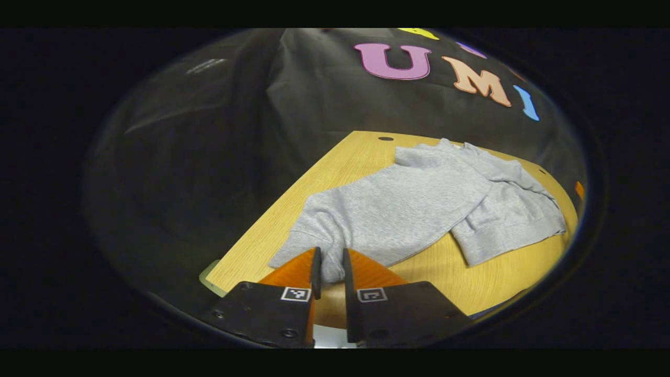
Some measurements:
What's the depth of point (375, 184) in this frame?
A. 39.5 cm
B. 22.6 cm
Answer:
B. 22.6 cm
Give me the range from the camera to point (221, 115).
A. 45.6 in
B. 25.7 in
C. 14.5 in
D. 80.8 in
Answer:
C. 14.5 in
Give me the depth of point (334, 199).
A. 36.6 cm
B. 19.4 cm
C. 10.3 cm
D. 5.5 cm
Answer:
B. 19.4 cm
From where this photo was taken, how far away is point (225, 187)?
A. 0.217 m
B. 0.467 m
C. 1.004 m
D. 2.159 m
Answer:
B. 0.467 m
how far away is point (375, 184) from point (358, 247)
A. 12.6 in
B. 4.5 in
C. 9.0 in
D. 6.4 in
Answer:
B. 4.5 in
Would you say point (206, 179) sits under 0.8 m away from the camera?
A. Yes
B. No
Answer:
A. Yes
